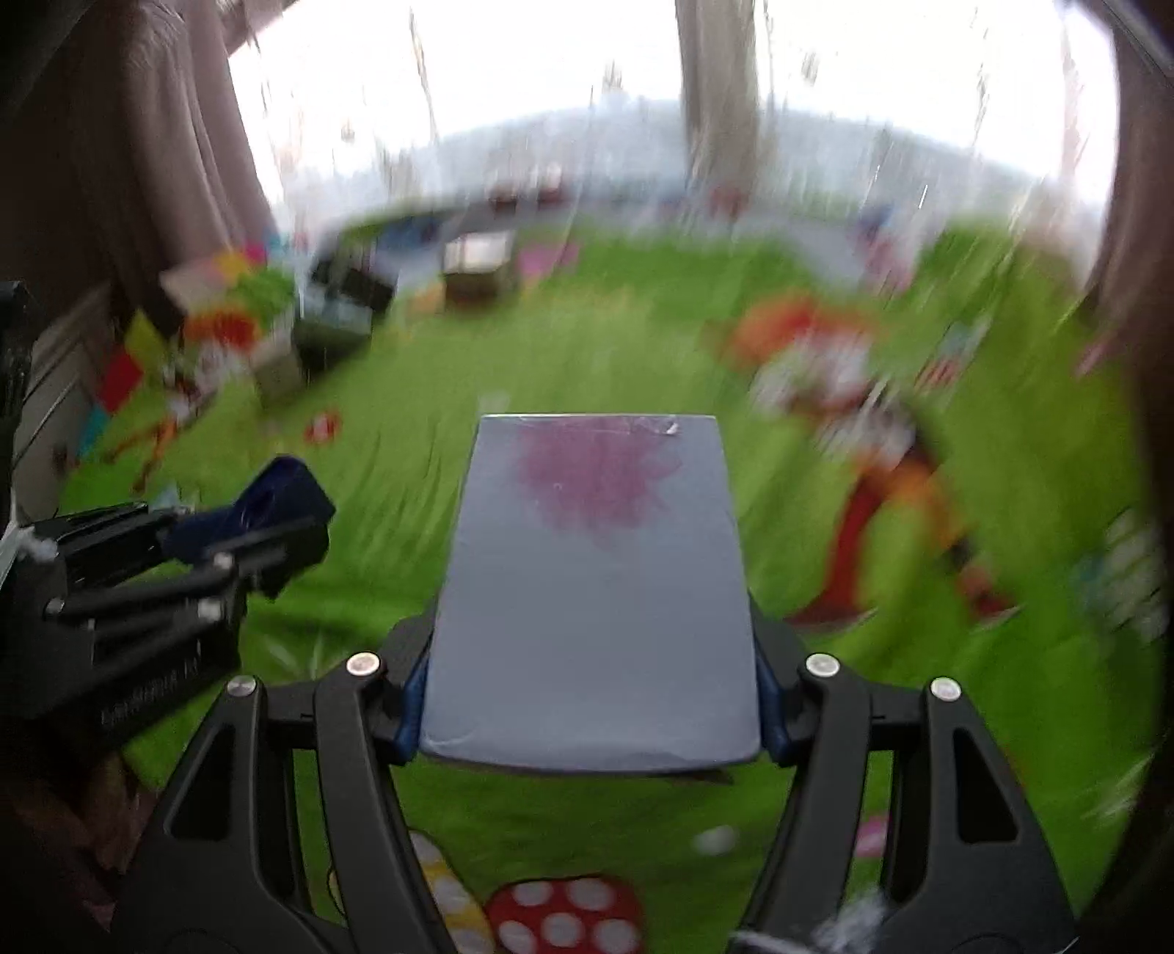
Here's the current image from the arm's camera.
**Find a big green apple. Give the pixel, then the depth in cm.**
Not in this picture.

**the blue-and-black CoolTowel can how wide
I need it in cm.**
Not in view.

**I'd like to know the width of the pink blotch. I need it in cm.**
3.4

